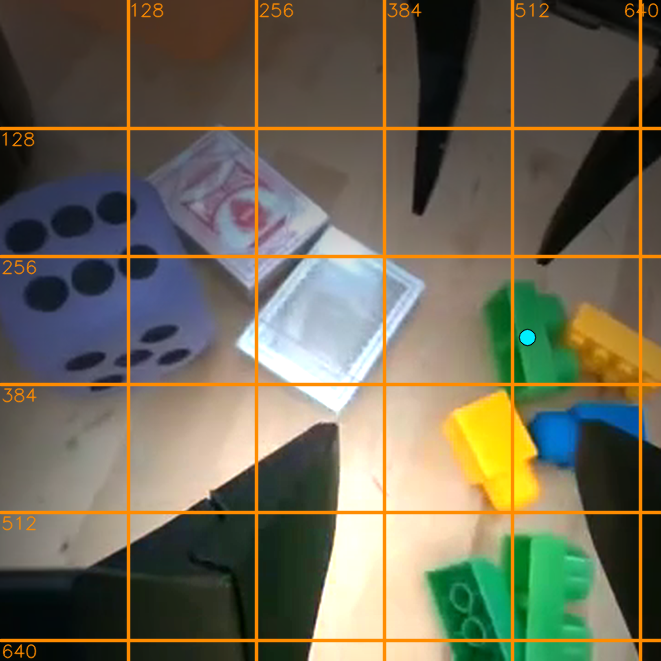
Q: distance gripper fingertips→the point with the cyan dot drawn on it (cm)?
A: 22.5 cm
